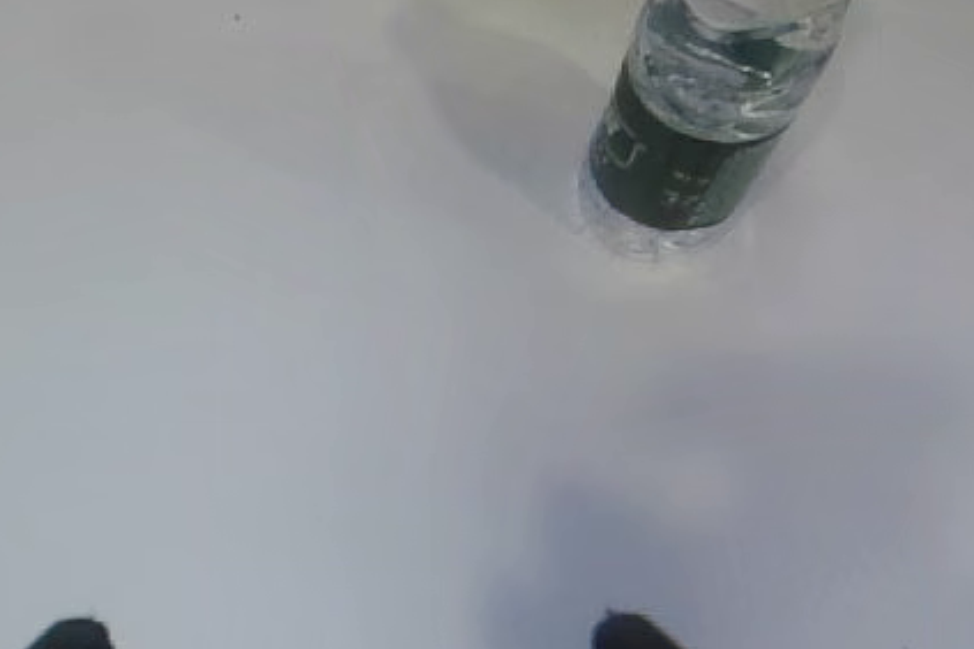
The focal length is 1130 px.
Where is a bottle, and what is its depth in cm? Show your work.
Pixel: (735, 40)
Edges: (639, 23), (806, 95)
Apparent span = √((806 - 639)² + (95 - 23)²) = 182 px
True span ≈ 5.4 cm
Depth = focal length × true span / apparent span = 1130 × 5.4 / 182 = 33.5 cm
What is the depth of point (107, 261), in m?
0.42
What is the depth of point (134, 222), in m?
0.43
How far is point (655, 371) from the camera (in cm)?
41.3
